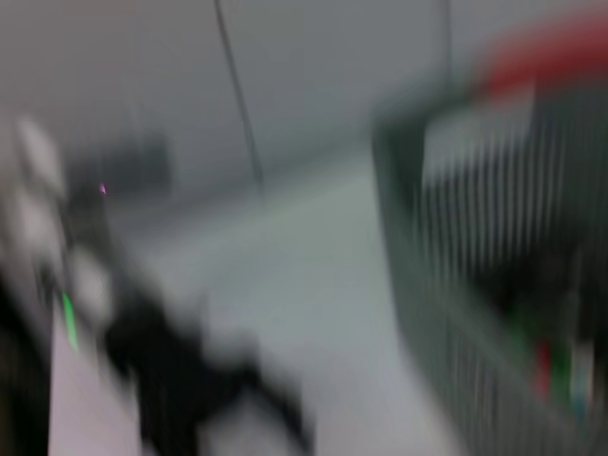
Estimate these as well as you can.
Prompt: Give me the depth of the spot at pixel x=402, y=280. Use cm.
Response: 45.2 centimetres

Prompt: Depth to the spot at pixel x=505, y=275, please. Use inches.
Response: 23.3 inches

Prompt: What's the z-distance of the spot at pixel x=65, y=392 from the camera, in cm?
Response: 63.6 centimetres

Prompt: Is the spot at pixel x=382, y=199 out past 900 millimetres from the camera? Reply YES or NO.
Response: NO

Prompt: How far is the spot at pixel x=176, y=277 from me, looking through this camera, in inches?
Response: 30.0 inches

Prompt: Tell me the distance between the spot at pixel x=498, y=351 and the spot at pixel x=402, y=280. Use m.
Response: 0.114 metres

